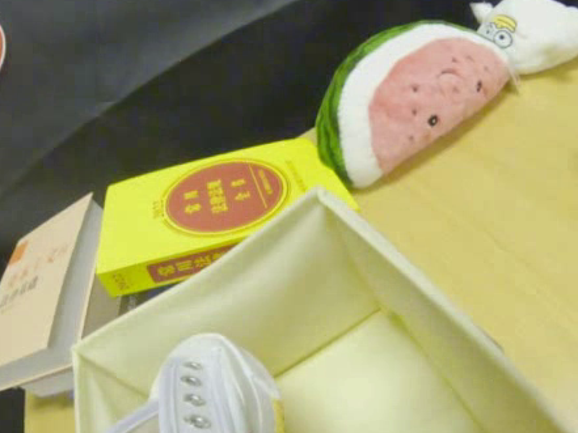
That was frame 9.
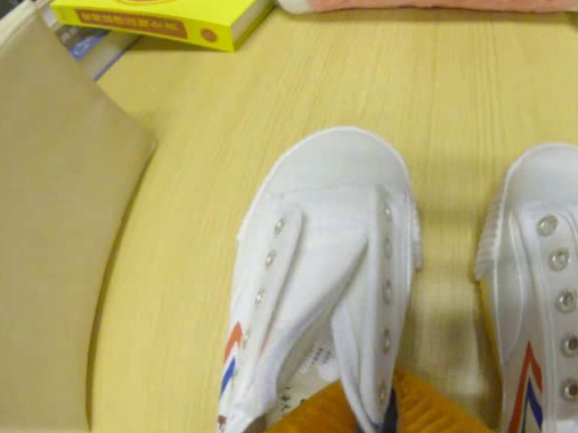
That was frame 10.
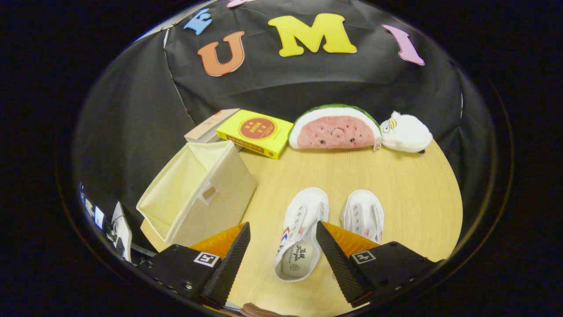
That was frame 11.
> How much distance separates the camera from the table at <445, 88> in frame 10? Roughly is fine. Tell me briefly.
I'd say 23cm.
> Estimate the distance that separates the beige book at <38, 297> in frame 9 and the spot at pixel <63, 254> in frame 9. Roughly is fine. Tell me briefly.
Around 7cm.
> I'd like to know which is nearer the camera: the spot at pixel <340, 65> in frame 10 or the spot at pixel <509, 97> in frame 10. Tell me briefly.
I'd say the spot at pixel <509, 97> in frame 10.
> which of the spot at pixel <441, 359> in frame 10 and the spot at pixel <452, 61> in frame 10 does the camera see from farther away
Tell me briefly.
I think the spot at pixel <452, 61> in frame 10.
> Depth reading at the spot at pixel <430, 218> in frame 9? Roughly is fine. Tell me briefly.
It's 41cm away.
